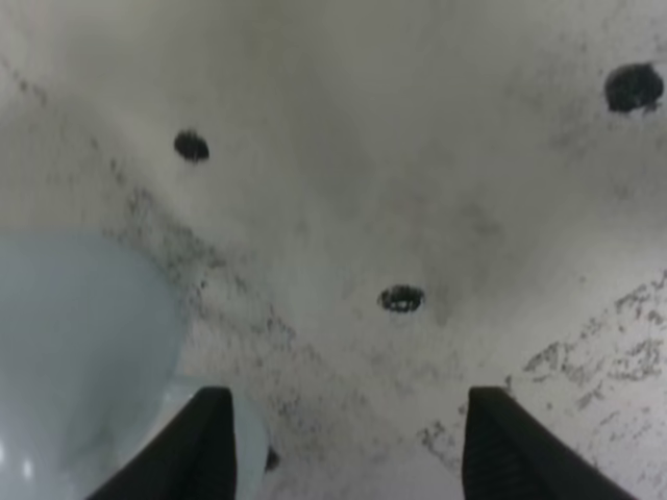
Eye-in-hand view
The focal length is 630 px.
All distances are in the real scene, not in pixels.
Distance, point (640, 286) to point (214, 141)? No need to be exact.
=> About 11 cm apart.
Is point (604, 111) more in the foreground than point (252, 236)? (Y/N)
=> Y.
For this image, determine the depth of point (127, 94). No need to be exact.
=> Maybe 17 cm.
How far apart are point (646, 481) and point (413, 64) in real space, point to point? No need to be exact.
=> It comes to 12 cm.
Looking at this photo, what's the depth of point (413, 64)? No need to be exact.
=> That's 14 cm.
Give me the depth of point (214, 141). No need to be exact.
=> Estimated at 16 cm.
